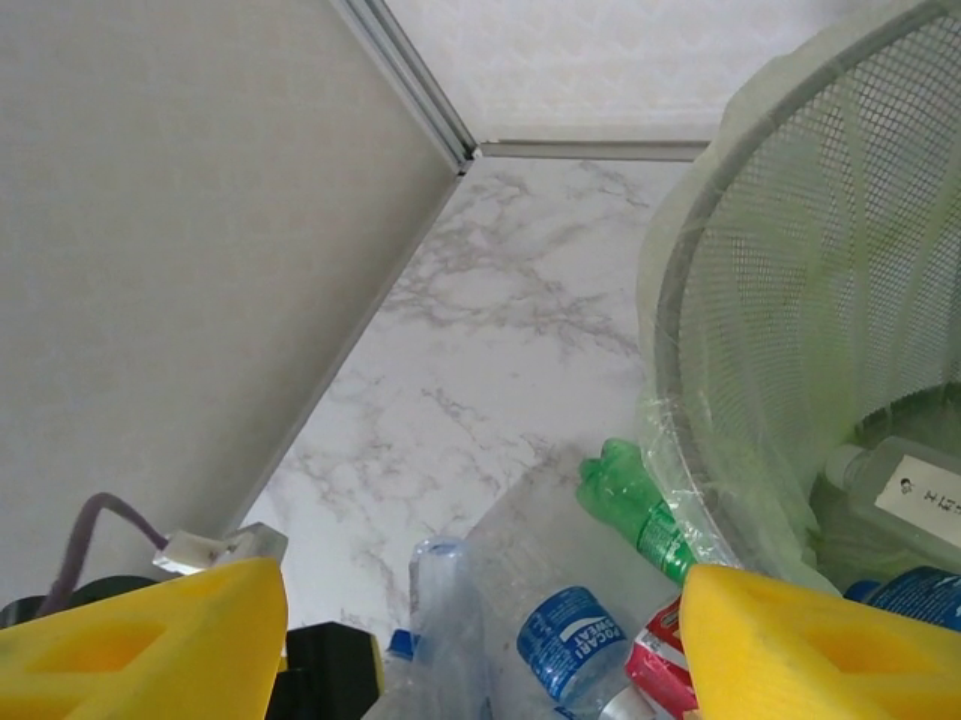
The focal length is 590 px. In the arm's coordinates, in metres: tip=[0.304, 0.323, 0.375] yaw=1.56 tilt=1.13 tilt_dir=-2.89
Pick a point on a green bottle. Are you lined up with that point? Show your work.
Green bottle: pixel (619, 494)
Spot straight below the gripper: below the image
Gap right in the image ≈ -0.058 m
Gap up in the image ≈ 0.145 m
Image right, in the arm's axes = (cos(yaw), sin(yaw)) = (cos(1.56), sin(1.56)) = (0.011, 1.000)
Image up, in the arm's axes = (-sin(yaw), cos(yaw)) = (-1.000, 0.011)
Move = gap right * image right + gap up * image up = -0.058 * (0.011, 1.000) + 0.145 * (-1.000, 0.011) = (-0.146, -0.056) m
Target = tip + move = (0.304, 0.323) + (-0.146, -0.056) = (0.158, 0.267) m
Distance to move = sqrt((-0.146)^2 + (-0.056)^2) = 0.156 m
Lined up (within 0.02 m)? 0.156 >= 0.02, so no
